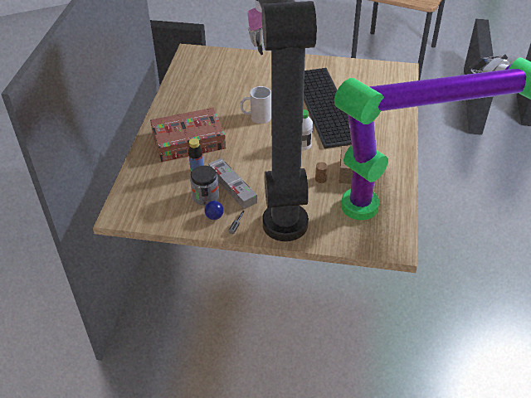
Q1. From where this photo was taken, how far away is the keyboard @ (325, 109)?
A1. Looks like 2.29 m.

Q2. Do you think the mug @ (259, 104) or the ball @ (214, 210) is closer to the camera?
A2. Should be the ball.

Q3. Tell which is farther away: the cylinder @ (321, 172) or pixel (247, 261).
A3. The farther one is pixel (247, 261).

Q4. Depth reading at pixel (160, 233)?
A4. Roughly 1.92 m.

Q5. So which is further, pixel (342, 166) or pixel (239, 72)?
A5. My answer is pixel (239, 72).

